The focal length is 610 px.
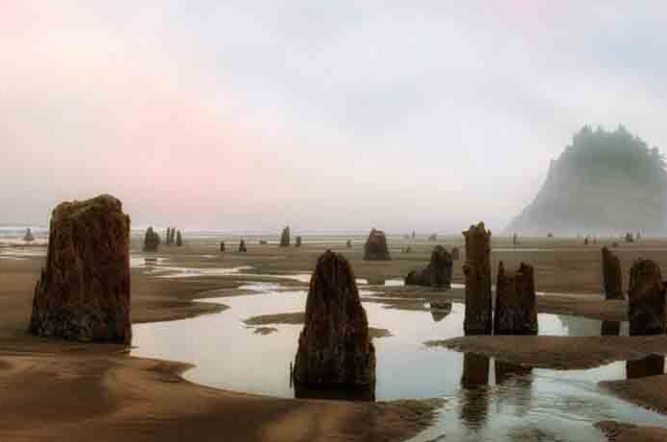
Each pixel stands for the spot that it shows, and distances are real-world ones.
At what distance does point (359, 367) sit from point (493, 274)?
94.0 ft

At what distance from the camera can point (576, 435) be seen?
843cm

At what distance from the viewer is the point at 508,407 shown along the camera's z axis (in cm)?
1003

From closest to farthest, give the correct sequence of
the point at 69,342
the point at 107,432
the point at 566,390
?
the point at 107,432 < the point at 566,390 < the point at 69,342

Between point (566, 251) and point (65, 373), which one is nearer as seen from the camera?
point (65, 373)

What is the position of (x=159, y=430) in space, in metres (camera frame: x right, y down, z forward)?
(-2.34, 2.82, 8.03)

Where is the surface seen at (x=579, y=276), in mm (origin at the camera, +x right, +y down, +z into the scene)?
(15390, 3516, 38190)

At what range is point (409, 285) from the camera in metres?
33.5

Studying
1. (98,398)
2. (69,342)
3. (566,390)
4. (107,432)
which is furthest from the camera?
(69,342)

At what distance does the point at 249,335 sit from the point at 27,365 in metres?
7.26

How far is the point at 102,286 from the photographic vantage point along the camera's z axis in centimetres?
1531

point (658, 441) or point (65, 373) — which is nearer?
point (658, 441)

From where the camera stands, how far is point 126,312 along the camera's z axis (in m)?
15.5

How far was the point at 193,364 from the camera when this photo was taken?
13.2 metres

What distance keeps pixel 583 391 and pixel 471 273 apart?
7476mm

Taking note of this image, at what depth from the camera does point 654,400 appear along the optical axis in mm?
10650

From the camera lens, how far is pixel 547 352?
48.8ft

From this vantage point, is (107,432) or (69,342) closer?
(107,432)

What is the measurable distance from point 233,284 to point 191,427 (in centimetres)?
2504

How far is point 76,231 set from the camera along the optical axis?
50.6 feet

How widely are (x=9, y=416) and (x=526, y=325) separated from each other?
14246mm

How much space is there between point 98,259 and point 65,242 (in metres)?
0.94

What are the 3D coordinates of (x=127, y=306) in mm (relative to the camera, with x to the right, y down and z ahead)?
(-5368, 2230, 15630)
